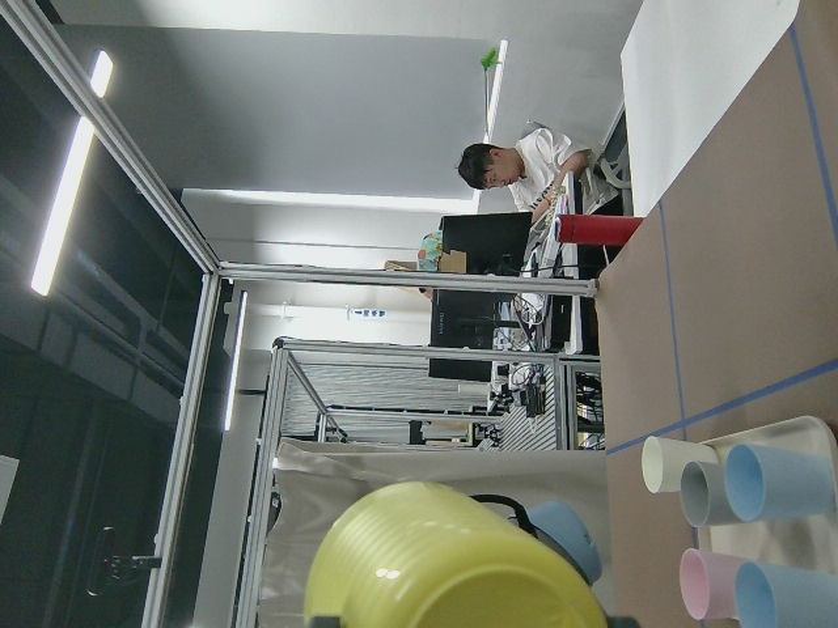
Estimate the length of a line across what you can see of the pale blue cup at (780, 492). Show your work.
Actual size: about 6.6 cm
Edge pixels: (780, 449), (780, 518)
Size in the image = 518 - 449 = 69 px
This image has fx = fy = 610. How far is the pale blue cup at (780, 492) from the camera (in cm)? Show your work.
Depth = focal length * actual size / size in the image = 610 * 6.6 / 69 = 58.3 cm
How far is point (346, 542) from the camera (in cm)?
17.6
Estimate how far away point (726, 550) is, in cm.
79.5
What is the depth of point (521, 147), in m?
2.652
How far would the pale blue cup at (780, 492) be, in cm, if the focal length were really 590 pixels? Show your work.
Depth = focal length * actual size / size in the image = 590 * 6.6 / 69 = 56.4 cm
